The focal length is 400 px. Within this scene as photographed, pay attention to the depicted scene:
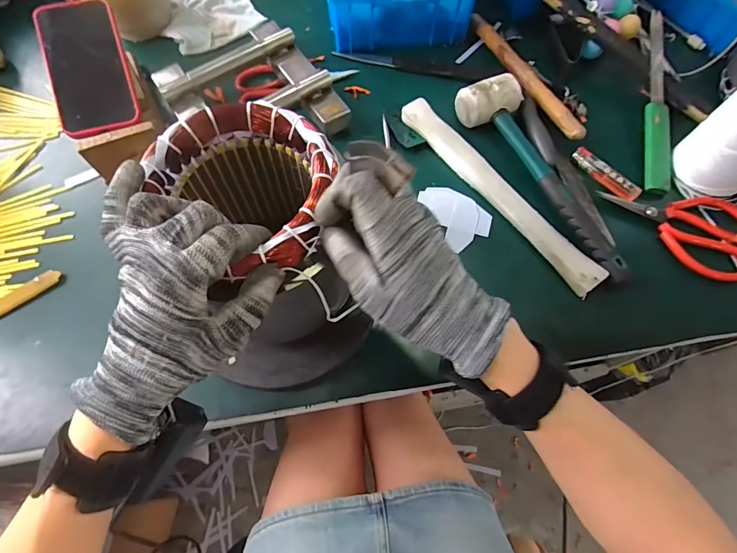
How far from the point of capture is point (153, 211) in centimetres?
23.2

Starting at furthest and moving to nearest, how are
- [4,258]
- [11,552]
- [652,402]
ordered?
[652,402], [4,258], [11,552]

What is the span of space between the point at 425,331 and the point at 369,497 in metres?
0.35

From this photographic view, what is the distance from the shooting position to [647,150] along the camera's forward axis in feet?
1.53

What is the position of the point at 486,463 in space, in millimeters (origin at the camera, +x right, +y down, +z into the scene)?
(292, 462, 1002)

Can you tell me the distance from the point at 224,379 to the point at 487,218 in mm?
318

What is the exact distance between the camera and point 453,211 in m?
0.45

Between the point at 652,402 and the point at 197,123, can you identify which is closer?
the point at 197,123

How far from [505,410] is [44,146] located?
578 mm

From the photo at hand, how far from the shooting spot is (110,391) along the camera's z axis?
0.753 feet

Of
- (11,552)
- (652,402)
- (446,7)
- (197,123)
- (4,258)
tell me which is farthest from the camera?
(652,402)

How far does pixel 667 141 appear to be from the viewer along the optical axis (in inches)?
18.14

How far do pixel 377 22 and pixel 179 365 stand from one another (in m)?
0.49

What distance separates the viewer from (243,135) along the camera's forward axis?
1.032ft

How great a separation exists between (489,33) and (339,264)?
46.8 centimetres

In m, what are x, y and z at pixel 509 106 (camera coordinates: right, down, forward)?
(0.167, -0.202, 0.481)

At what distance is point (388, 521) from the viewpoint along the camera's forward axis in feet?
1.56

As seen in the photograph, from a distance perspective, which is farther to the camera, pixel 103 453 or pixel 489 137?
pixel 489 137

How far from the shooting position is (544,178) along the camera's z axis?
0.45 m

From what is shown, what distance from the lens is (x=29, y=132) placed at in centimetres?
50.0

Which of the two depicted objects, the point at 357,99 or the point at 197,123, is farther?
the point at 357,99

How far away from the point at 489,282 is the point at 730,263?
24.7cm

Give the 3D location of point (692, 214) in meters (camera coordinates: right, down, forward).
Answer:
(0.358, -0.069, 0.447)
